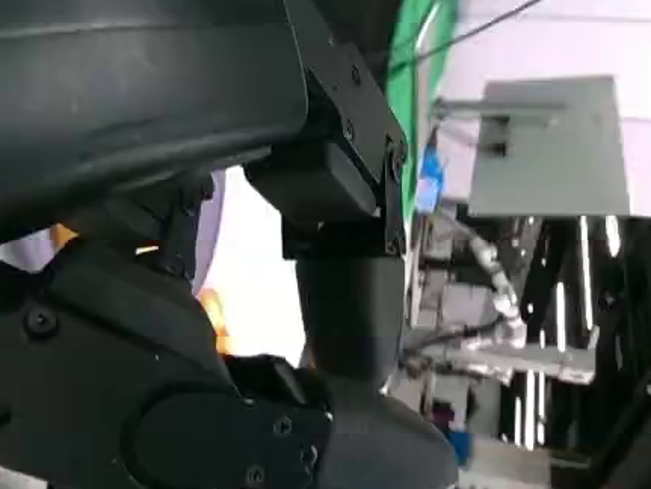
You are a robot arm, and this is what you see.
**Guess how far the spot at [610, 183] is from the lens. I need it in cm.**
approx. 134.8 centimeters

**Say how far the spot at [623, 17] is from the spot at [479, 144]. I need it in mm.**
approx. 881 millimeters

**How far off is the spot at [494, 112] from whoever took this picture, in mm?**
approx. 1565 millimeters

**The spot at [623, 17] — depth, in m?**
approx. 2.001 meters

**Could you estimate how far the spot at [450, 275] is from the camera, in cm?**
approx. 298.6 centimeters

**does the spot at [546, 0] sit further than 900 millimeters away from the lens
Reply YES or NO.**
YES

